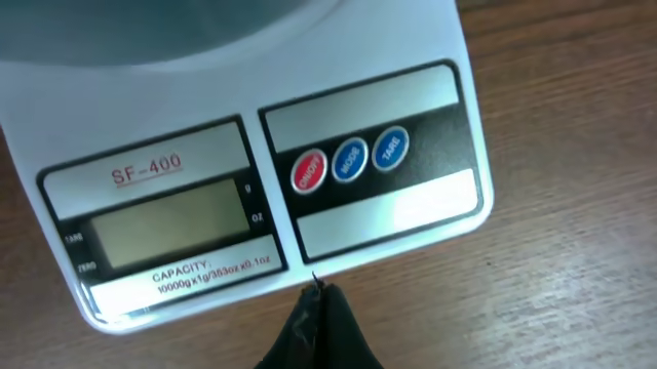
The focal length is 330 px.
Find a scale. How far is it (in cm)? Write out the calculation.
Position in the image: (244, 158)
Edge pixels: (21, 179), (475, 96)
Size in pixels = sqrt((475 - 21)**2 + (179 - 96)**2) = 462 px
Physical size ~ 15.4 cm
Distance = focal length * physical size / size in pixels = 330 * 15.4 / 462 = 11.0 cm
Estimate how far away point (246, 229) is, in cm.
11.6
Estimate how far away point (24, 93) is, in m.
0.105
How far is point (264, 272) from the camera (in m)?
0.119
